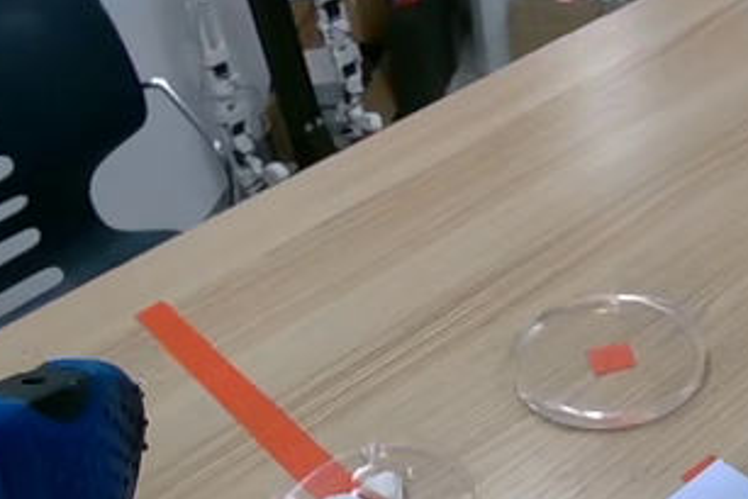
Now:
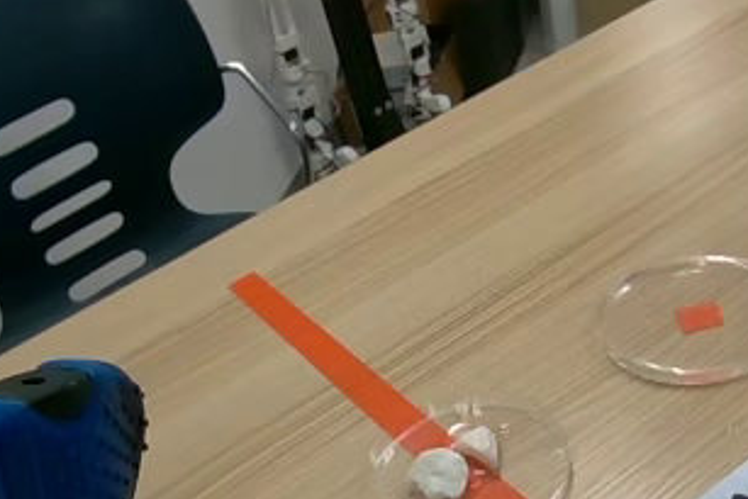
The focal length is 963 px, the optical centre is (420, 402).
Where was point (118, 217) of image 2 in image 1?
[34, 233]
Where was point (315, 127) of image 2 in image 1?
[245, 143]
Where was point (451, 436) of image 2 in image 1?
[356, 481]
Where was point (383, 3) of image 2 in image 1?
[315, 20]
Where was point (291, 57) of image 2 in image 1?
[220, 71]
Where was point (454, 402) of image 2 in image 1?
[361, 444]
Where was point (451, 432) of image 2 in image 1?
[357, 475]
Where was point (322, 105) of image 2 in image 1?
[252, 121]
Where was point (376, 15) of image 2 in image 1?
[307, 32]
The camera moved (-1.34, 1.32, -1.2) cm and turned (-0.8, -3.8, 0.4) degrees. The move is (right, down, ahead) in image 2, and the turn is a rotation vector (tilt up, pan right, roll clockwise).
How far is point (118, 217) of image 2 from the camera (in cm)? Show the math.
Same point in image 1: (34, 233)
Lens distortion: small
Without the rotation = (34, 233) rotated by (0.8, 3.8, -0.4) degrees = (104, 226)
Parallax in x = 104 − 118 = -14 px
Pixels from centre = 104 − 420 = -316 px
Depth = (focal length × move right − pixels from centre × move ahead) ÷ parallax = (963 × (-1.34) − (-316) × (-1.2)) ÷ (-14) = (-1290.42 − 379.2) ÷ (-14) = -1669.62 ÷ (-14) = 119.3 cm
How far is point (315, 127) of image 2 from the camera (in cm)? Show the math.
Same point in image 1: (245, 143)
Lens distortion: small
Without the rotation = (245, 143) rotated by (0.8, 3.8, -0.4) degrees = (308, 132)
Parallax in x = 308 − 315 = -7 px, too small to triangulate
Estimated depth ≈ 201.2 cm
